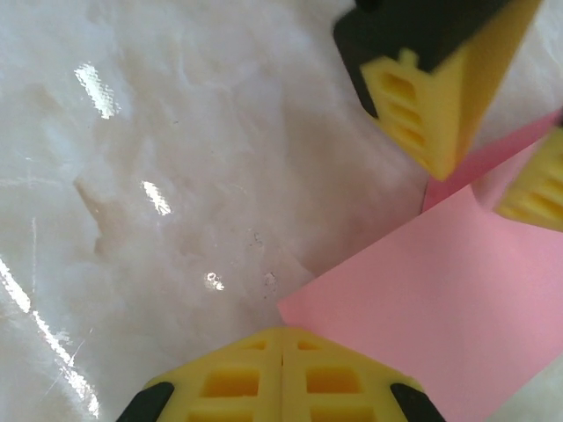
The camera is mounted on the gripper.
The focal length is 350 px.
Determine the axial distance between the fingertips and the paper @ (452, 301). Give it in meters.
approx. 0.039 meters
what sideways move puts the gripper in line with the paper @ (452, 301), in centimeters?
6.7 centimeters right
